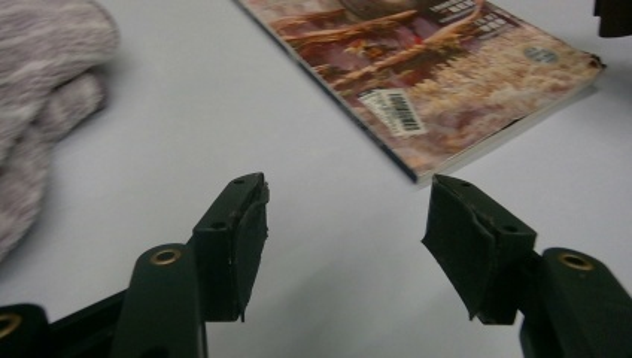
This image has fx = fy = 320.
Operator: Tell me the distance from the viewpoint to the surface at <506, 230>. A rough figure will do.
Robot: 7 cm.
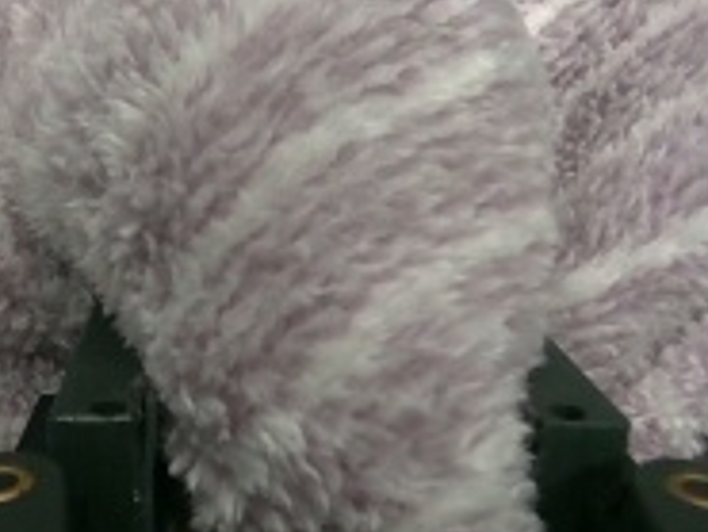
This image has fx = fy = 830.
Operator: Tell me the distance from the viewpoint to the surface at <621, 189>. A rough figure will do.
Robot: 10 cm.
